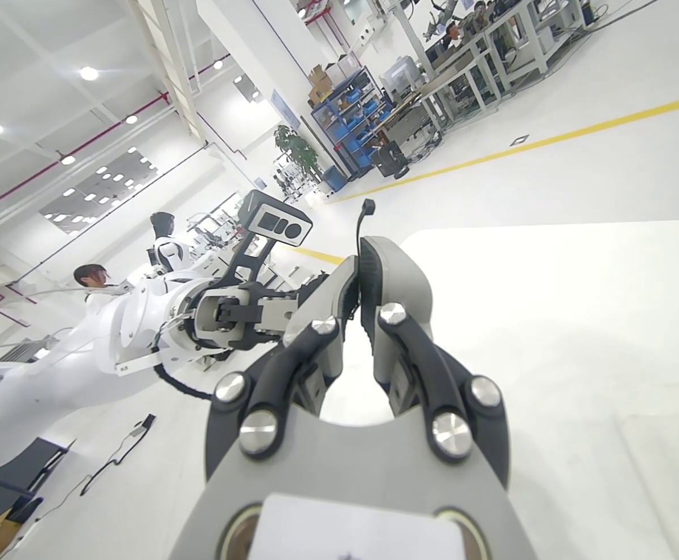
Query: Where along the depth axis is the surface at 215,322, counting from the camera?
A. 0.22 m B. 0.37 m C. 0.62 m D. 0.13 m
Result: A. 0.22 m
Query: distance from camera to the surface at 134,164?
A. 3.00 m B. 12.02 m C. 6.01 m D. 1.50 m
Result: C. 6.01 m
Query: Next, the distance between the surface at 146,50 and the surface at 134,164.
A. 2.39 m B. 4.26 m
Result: A. 2.39 m
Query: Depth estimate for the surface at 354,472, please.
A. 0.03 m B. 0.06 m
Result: B. 0.06 m
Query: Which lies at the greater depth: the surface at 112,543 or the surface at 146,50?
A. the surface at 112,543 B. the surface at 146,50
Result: B. the surface at 146,50
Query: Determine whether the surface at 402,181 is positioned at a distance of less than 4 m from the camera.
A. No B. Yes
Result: B. Yes
